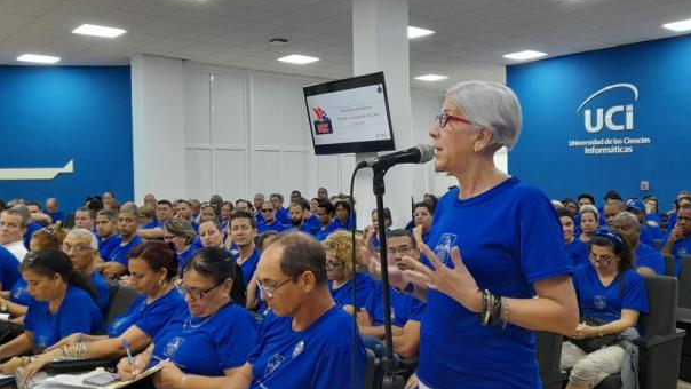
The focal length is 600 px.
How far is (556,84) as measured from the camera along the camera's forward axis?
444 inches

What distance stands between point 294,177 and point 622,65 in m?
7.21

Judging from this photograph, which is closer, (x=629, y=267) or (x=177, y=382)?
(x=177, y=382)

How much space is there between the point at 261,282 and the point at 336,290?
4.86ft

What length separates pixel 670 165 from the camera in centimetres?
962

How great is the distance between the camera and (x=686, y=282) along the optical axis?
4.21 meters

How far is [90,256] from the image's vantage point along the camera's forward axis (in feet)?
12.4

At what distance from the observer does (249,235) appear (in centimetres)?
477

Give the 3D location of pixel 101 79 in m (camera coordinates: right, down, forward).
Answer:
(-4.73, -2.24, 12.03)

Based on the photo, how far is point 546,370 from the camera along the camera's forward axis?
99.3 inches

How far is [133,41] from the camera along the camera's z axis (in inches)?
393

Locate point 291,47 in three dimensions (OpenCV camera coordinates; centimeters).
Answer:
(-93, -254, 1047)

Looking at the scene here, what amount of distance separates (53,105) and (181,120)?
2478mm

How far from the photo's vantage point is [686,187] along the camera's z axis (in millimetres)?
9442

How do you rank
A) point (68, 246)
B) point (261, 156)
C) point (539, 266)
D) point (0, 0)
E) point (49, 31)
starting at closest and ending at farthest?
point (539, 266) → point (68, 246) → point (0, 0) → point (49, 31) → point (261, 156)

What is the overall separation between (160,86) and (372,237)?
419 inches

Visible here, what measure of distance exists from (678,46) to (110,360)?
9.86m

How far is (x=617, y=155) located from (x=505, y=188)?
33.1 feet

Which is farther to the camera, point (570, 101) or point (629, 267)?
point (570, 101)

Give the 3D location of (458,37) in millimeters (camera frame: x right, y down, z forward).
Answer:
(1819, -2535, 9604)

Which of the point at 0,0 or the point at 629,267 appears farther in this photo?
the point at 0,0

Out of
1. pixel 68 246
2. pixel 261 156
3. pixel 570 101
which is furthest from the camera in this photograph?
pixel 261 156

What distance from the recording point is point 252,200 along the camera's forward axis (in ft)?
43.5
